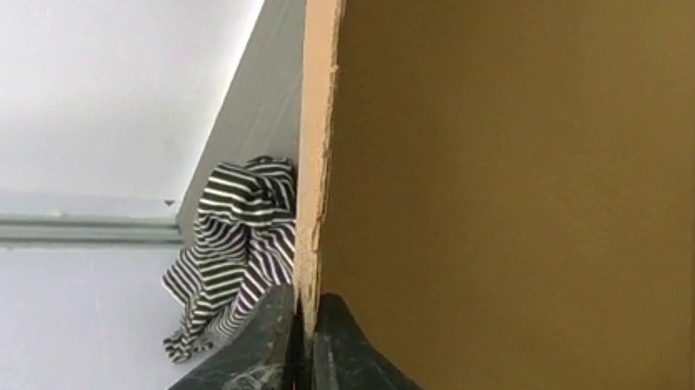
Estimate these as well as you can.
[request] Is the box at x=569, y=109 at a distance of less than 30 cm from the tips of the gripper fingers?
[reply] yes
